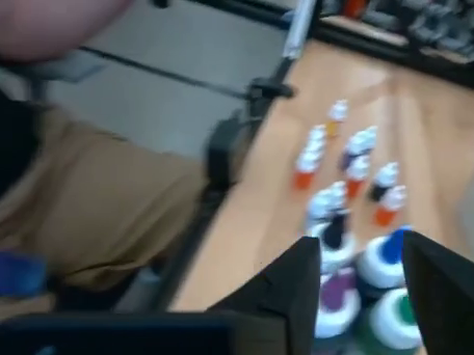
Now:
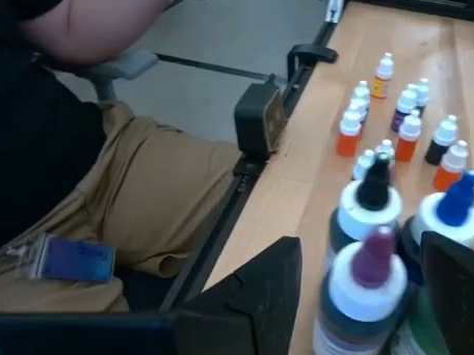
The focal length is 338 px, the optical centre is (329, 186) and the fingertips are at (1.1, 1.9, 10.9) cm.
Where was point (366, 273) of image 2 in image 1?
[328, 301]
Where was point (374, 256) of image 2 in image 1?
[334, 289]
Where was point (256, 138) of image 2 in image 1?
[222, 170]
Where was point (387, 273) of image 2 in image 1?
[341, 302]
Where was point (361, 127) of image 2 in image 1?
[316, 165]
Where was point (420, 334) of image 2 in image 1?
[366, 348]
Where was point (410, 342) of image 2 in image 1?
[357, 354]
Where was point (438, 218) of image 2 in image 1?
[380, 257]
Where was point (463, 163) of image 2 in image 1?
[399, 204]
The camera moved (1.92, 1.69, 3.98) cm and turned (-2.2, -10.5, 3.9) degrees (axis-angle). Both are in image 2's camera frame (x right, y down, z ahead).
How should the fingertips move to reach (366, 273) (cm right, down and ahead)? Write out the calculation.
Match in image 1: (328, 301)
Lens distortion: small
Without the rotation = (328, 301) rotated by (2.2, 10.5, -3.9) degrees = (398, 286)
Disparity in x = 398 - 366 = 32 px
Pixels from centre = 398 - 329 = 69 px
Depth = (focal length × move right - pixels from centre × move ahead) / disparity = (338 × 1.92 - 69 × 3.98) / 32 = (648.96 - 274.62) / 32 = 374.34 / 32 = 11.7 cm
Right of the camera = (x - centre x) × depth / focal length = (366 - 329) × 11.7 / 338 = 1.3 cm
Down from the camera = (y - centre y) × depth / focal length = (273 - 186) × 11.7 / 338 = 3.0 cm
Offset = (right, down, depth) - fingertips = (1.3, 3.0, 11.7) - (1.1, 1.9, 10.9) = (0.2, 1.1, 0.8) cm
Between the fingers? maybe
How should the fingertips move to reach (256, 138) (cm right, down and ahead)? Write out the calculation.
Match in image 1: (222, 170)
Lens distortion: small
Without the rotation = (222, 170) rotated by (2.2, 10.5, -3.9) degrees = (286, 163)
Disparity in x = 286 - 256 = 30 px
Pixels from centre = 286 - 329 = -43 px
Depth = (focal length × move right - pixels from centre × move ahead) / disparity = (338 × 1.92 - (-43) × 3.98) / 30 = (648.96 - (-171.14)) / 30 = 820.1 / 30 = 27.3 cm
Right of the camera = (x - centre x) × depth / focal length = (256 - 329) × 27.3 / 338 = -5.9 cm
Down from the camera = (y - centre y) × depth / focal length = (138 - 186) × 27.3 / 338 = -3.9 cm
Offset = (right, down, depth) - fingertips = (-5.9, -3.9, 27.3) - (1.1, 1.9, 10.9) = (-7.0, -5.8, 16.4) cm
Between the fingers? no
